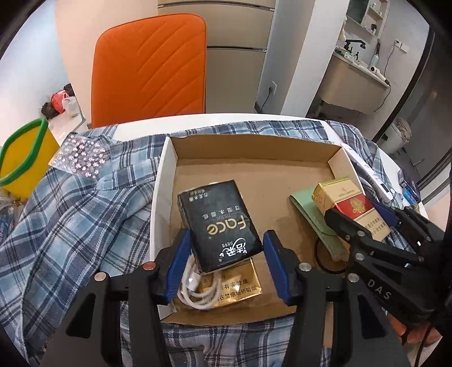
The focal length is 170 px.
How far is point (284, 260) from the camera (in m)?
0.08
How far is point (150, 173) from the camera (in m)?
0.20
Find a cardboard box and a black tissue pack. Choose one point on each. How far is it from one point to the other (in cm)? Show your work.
Cardboard box: at (267, 167), depth: about 22.0 cm
Black tissue pack: at (225, 237), depth: about 11.8 cm
Offset in the image plane: about 8.2 cm
Depth offset = 22.0 - 11.8 = 10.2 cm
Straight-line distance = sqrt(offset in the image plane^2 + depth offset^2) = sqrt(8.2^2 + 10.2^2) = 13.1 cm
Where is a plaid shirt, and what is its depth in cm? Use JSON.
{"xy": [79, 226], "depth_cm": 13.5}
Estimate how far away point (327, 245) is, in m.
0.15
